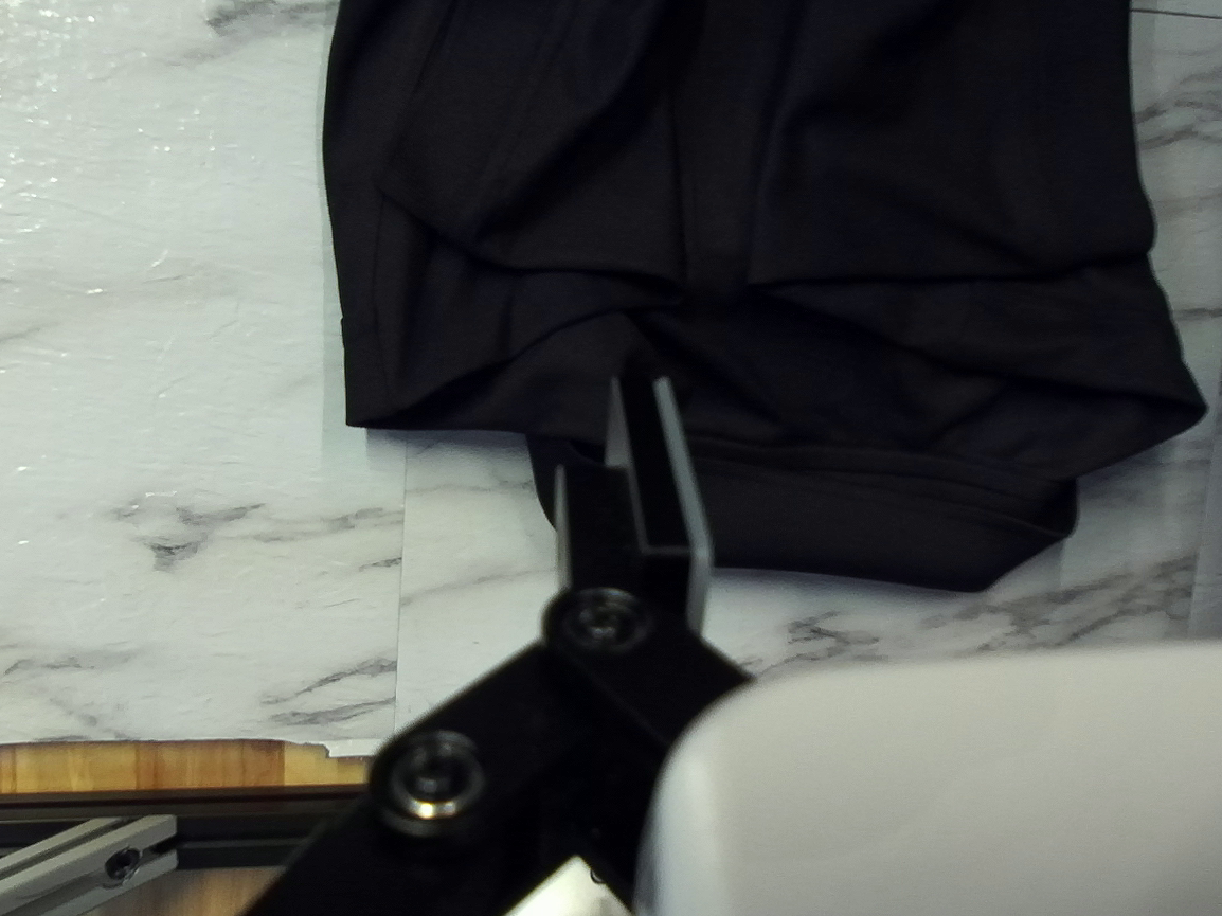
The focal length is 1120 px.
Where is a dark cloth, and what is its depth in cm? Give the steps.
Location: (733, 151)
Edges: (330, 207), (1149, 207)
Apparent size = 1149 - 330 = 819 px
Real size ~ 27.8 cm
Depth = focal length * real size / apparent size = 1120 * 27.8 / 819 = 38.0 cm
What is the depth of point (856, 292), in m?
0.376
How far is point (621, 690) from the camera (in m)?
0.097
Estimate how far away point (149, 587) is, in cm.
37.7
